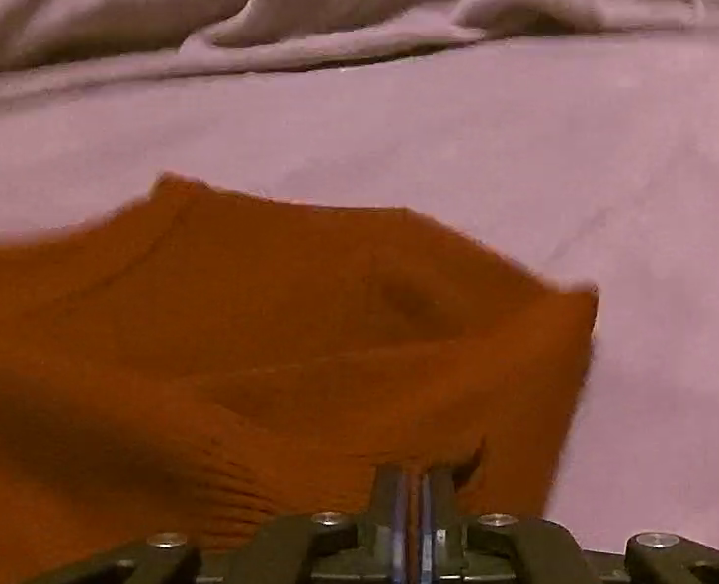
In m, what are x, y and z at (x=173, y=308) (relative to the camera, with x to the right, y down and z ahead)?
(-0.064, 0.005, 0.249)

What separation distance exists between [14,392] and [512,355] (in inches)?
5.73

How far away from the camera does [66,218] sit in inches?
12.83

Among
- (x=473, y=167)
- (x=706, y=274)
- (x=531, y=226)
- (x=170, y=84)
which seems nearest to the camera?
(x=706, y=274)

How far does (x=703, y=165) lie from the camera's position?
30.6 centimetres

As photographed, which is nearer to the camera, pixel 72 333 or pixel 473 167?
pixel 72 333

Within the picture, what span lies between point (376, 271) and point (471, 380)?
0.191 ft

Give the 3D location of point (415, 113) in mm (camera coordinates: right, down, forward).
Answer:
(29, -95, 384)

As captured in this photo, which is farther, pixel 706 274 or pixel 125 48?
pixel 125 48

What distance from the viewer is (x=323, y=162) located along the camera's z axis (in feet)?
1.147

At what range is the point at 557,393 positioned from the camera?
20.3 centimetres

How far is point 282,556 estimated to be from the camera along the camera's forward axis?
8.7 cm

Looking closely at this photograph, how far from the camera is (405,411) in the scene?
0.669 feet

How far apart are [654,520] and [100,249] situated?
22.4cm

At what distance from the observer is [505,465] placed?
0.597ft

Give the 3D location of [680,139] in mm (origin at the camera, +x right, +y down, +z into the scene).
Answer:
(154, -75, 327)

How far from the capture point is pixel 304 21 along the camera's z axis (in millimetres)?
464

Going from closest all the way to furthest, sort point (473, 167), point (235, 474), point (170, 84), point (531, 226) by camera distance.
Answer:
point (235, 474), point (531, 226), point (473, 167), point (170, 84)

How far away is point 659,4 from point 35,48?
445mm

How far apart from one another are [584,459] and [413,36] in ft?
1.128

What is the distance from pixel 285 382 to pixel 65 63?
1.248 ft

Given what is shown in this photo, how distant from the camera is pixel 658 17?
0.457 metres

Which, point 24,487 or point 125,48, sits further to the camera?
point 125,48
